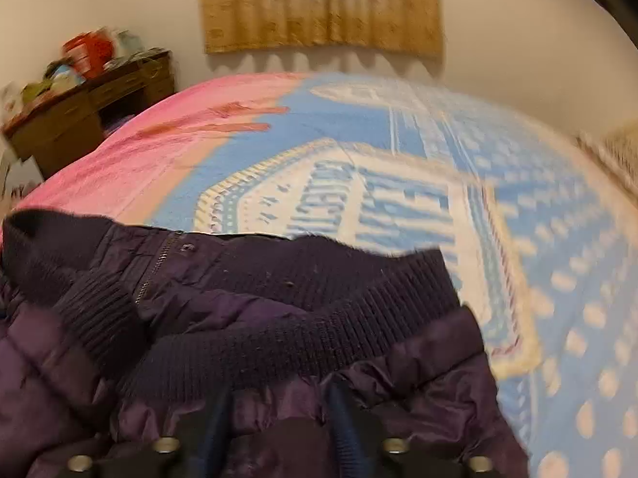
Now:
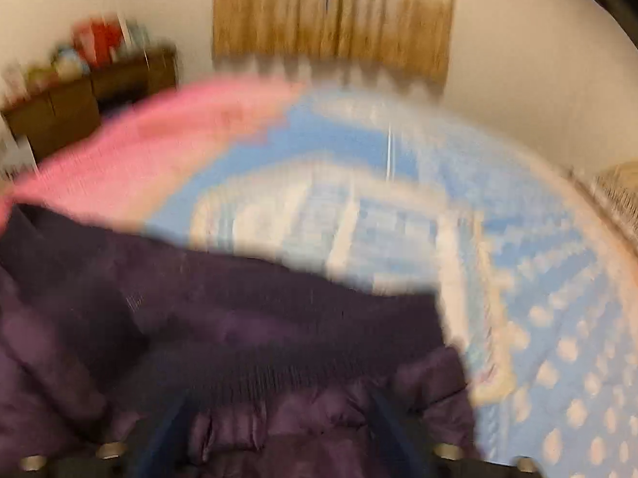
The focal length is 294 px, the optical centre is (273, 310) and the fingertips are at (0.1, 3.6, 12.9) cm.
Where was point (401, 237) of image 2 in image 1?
[411, 210]
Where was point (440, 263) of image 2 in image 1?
[453, 233]
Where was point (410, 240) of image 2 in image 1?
[421, 212]
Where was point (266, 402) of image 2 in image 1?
[271, 386]
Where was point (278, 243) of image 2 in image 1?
[284, 227]
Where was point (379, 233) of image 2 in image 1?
[388, 208]
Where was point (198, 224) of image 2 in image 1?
[201, 218]
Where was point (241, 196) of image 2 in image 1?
[244, 186]
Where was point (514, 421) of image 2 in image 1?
[546, 395]
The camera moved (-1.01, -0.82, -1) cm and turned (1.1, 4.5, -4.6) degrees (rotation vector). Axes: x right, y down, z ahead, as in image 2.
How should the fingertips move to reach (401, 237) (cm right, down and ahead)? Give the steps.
Match in image 1: (411, 210)
Lens distortion: too large to triangulate
Depth by eye ≈ 29.1 cm
Right of the camera ≈ 14.0 cm
Down from the camera ≈ -7.9 cm
Offset = (right, down, depth) - fingertips = (14.0, -7.9, 29.1) - (0.1, 3.6, 12.9) = (13.9, -11.5, 16.2) cm
Would the fingertips close on that exact spot? no
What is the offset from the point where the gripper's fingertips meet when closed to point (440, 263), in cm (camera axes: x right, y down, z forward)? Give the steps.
Match in image 1: (453, 233)
Lens distortion: too large to triangulate
Depth by eye ≈ 27.0 cm
Right of the camera ≈ 17.5 cm
Down from the camera ≈ -4.9 cm
Offset = (right, down, depth) - fingertips = (17.5, -4.9, 27.0) - (0.1, 3.6, 12.9) = (17.4, -8.5, 14.1) cm
Would the fingertips close on that exact spot? no
